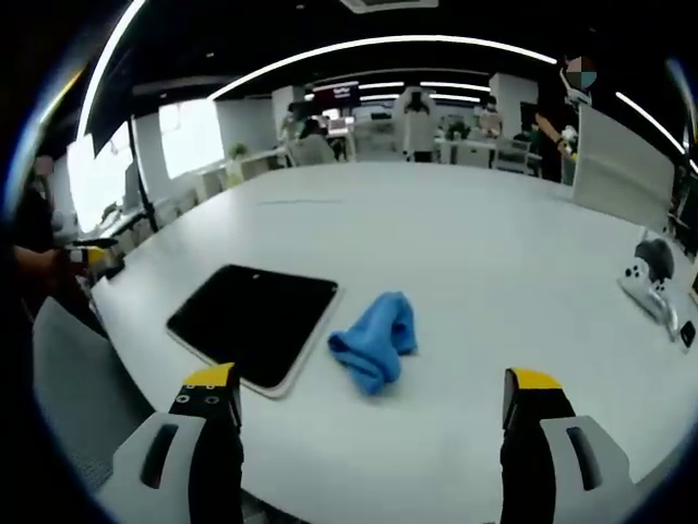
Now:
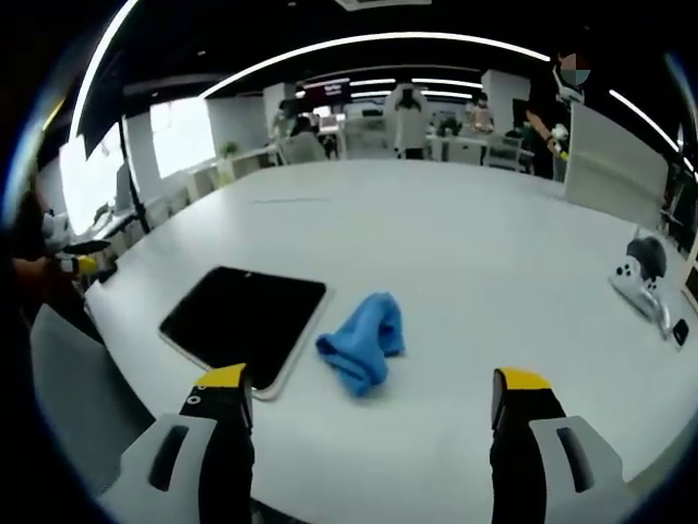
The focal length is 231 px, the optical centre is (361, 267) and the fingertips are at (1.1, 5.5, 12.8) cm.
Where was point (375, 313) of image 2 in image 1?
[388, 312]
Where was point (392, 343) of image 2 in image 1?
[404, 341]
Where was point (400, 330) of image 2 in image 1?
[413, 329]
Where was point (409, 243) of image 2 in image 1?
[420, 244]
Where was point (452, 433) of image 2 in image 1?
[460, 435]
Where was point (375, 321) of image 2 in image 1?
[388, 320]
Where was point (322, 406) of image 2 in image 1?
[332, 404]
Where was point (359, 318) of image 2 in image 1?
[371, 316]
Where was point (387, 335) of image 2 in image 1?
[400, 334]
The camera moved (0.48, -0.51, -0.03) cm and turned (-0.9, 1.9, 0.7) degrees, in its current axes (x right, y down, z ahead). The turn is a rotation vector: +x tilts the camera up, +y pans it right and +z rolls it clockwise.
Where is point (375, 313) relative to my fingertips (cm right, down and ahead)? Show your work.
In image 1: (388, 312)
Lens distortion: small
Corrected for the turn = (388, 312) rotated by (0.9, -1.9, -0.7) degrees = (381, 308)
Shift in x = 381 - 375 = 6 px, too small to triangulate
Depth ≈ 21.8 cm
Right of the camera ≈ 1.4 cm
Down from the camera ≈ 4.5 cm
From the fingertips = (right, down, depth) - fingertips = (1.4, 4.5, 21.8) - (1.1, 5.5, 12.8) = (0.3, -1.0, 9.0) cm
Would the fingertips close on that exact spot? no
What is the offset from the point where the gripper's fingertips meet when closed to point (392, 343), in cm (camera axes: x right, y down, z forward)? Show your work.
In image 1: (404, 341)
Lens distortion: small
Corrected for the turn = (404, 341) rotated by (0.9, -1.9, -0.7) degrees = (397, 336)
Shift in y = 336 - 343 = -7 px, too small to triangulate
Depth ≈ 20.8 cm
Right of the camera ≈ 2.9 cm
Down from the camera ≈ 7.2 cm
From the fingertips = (right, down, depth) - fingertips = (2.9, 7.2, 20.8) - (1.1, 5.5, 12.8) = (1.8, 1.7, 8.0) cm
Would the fingertips close on that exact spot? no
